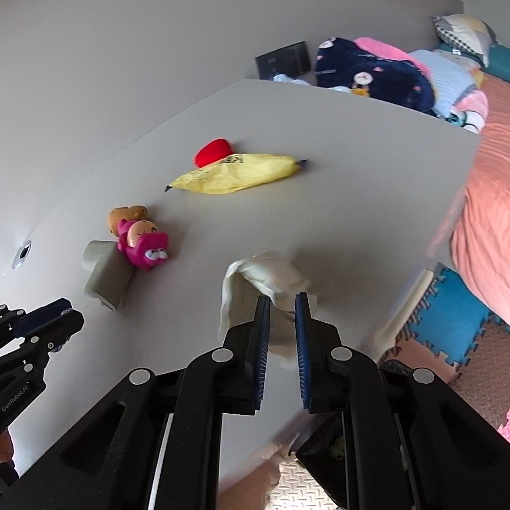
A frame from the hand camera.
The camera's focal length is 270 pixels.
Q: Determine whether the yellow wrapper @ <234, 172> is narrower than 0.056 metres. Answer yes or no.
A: yes
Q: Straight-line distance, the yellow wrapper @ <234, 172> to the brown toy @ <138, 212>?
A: About 0.109 metres, straight-line.
